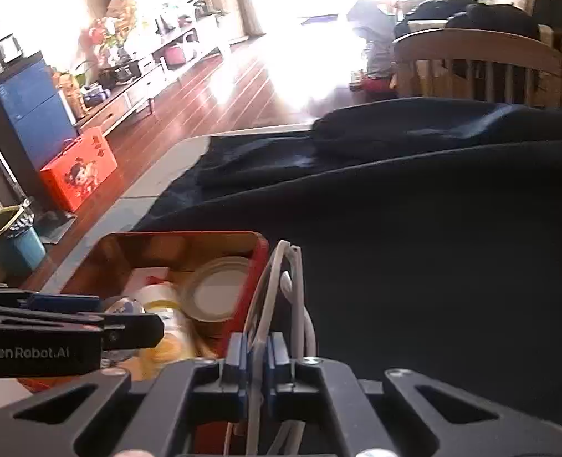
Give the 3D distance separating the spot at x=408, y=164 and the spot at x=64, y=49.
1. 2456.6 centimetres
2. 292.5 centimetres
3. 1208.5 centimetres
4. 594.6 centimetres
2
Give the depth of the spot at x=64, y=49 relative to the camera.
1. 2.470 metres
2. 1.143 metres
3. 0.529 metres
1
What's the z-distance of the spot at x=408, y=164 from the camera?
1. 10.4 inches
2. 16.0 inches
2
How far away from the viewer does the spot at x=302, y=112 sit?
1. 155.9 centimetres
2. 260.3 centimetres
2
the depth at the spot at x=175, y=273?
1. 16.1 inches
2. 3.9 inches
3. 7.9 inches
1
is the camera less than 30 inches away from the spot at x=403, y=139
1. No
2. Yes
2
